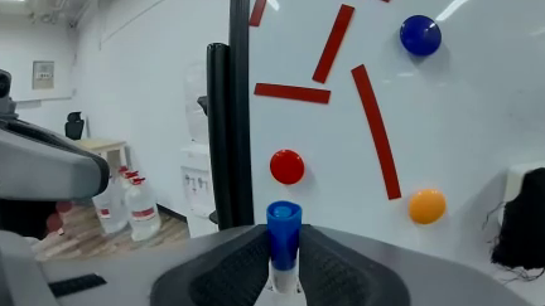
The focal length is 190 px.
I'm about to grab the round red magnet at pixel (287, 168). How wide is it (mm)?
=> Just about 29 millimetres.
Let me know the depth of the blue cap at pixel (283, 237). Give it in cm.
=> Somewhere near 10.0 centimetres.
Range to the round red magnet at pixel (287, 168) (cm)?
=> The camera is 15.3 centimetres from the round red magnet at pixel (287, 168).
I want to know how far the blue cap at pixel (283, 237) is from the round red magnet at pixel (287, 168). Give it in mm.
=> 61 millimetres
